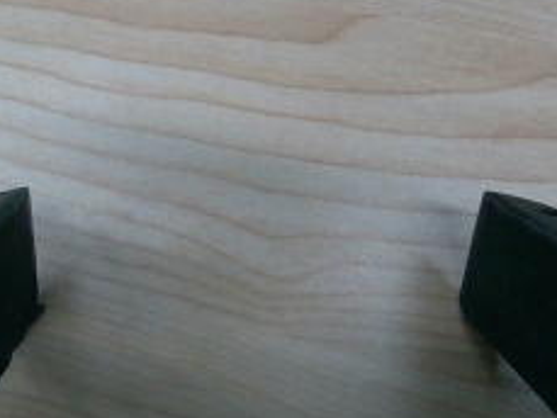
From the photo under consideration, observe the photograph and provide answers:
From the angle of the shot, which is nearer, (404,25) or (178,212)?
(178,212)

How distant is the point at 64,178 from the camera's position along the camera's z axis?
108mm

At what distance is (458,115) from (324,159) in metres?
0.034

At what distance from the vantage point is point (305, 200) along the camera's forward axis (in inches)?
4.45

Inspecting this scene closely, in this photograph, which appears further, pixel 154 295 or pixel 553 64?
pixel 553 64

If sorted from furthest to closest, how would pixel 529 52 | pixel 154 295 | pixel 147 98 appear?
pixel 529 52 > pixel 147 98 > pixel 154 295

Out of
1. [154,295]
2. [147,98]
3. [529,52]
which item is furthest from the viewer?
[529,52]

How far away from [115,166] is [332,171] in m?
0.047

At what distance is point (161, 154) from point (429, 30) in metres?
0.076

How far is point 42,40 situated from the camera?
0.406 feet

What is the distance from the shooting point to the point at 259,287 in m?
0.103

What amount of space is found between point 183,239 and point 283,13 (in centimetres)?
6.8

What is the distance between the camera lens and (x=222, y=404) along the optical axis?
9.3cm

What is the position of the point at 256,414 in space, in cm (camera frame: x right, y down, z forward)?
(-0.4, 3.6, 9.3)

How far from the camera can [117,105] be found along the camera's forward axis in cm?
11.8

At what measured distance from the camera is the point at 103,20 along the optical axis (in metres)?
0.129

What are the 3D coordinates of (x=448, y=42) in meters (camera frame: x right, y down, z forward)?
(0.042, -0.042, 0.138)

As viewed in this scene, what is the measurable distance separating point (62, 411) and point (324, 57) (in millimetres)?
98

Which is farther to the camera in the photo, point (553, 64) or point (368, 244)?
point (553, 64)

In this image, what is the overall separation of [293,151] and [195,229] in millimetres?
28

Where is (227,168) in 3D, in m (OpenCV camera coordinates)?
(-0.011, -0.009, 0.114)

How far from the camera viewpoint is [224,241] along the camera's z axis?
0.106 metres

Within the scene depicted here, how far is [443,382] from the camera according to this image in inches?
3.95
